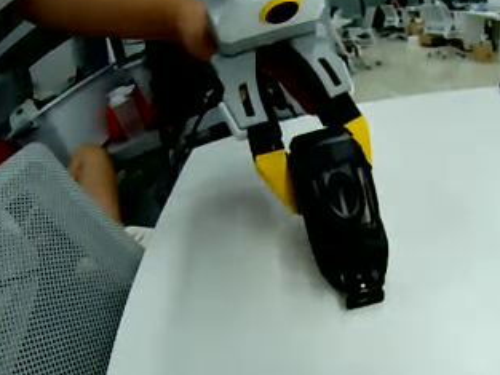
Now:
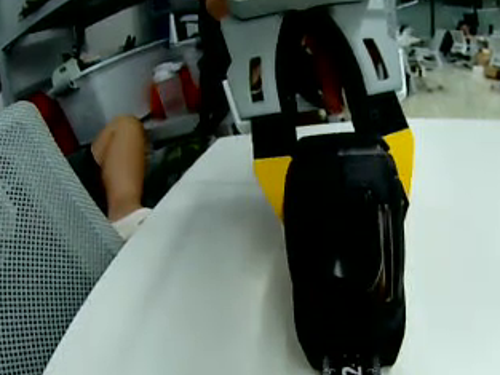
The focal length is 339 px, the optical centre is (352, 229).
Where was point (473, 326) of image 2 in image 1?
[434, 247]
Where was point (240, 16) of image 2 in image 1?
[228, 54]
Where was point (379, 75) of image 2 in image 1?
[334, 83]
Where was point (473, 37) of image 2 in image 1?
[404, 8]
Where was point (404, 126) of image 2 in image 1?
[358, 114]
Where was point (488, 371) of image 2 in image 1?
[450, 272]
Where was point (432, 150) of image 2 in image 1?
[381, 130]
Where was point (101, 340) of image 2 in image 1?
[156, 322]
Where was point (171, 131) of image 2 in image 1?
[133, 151]
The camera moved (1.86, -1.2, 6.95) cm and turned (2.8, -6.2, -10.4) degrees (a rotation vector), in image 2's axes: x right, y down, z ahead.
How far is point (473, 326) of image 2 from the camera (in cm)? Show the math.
Match in image 1: (434, 247)
Lens distortion: too large to triangulate
Estimated depth ≈ 15.6 cm
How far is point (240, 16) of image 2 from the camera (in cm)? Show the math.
Match in image 1: (228, 54)
Lens distortion: too large to triangulate
Estimated depth ≈ 14.3 cm
